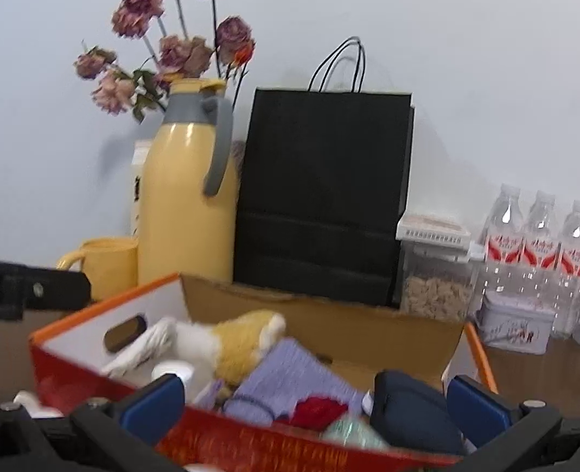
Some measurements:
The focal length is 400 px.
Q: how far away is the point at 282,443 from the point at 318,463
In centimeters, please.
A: 2.2 cm
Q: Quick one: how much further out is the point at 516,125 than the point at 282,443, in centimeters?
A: 37.9 cm
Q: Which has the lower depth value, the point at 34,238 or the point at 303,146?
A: The point at 303,146
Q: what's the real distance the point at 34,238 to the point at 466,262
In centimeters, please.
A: 110.8 cm
